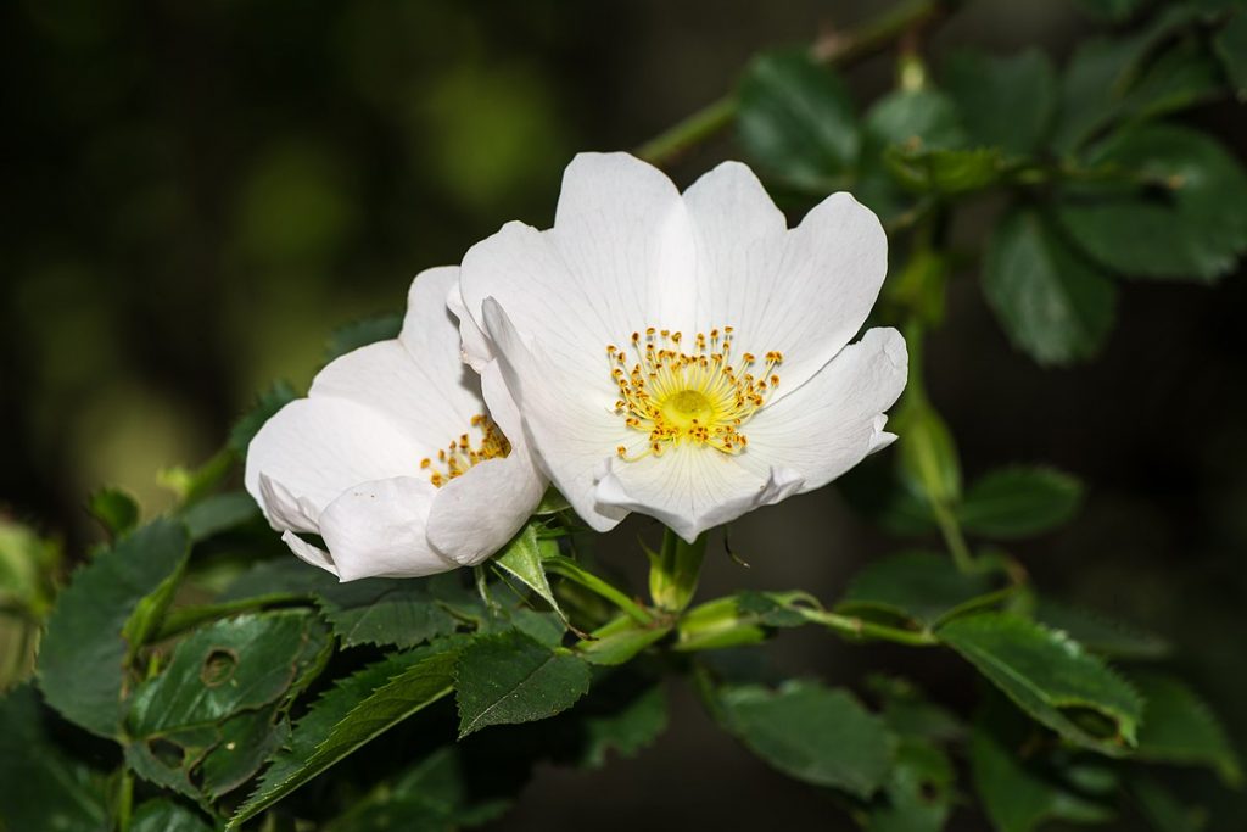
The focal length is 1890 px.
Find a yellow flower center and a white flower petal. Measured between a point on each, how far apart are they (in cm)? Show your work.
Yellow flower center: at (688, 389), depth ≈ 20.3 cm
White flower petal: at (590, 266), depth ≈ 19.8 cm
Difference across the image ≈ 1.7 cm
Depth difference = 20.3 − 19.8 = 0.5 cm
Straight-line distance = √(difference across the image² + depth difference²) = √(1.7² + 0.5²) = 1.8 cm
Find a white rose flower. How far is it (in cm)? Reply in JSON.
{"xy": [686, 341], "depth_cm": 20.6}
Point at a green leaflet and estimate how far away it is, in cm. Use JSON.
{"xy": [107, 623], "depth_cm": 21.2}
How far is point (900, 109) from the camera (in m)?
0.261
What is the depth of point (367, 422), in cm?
20.3
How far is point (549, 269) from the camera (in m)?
0.195
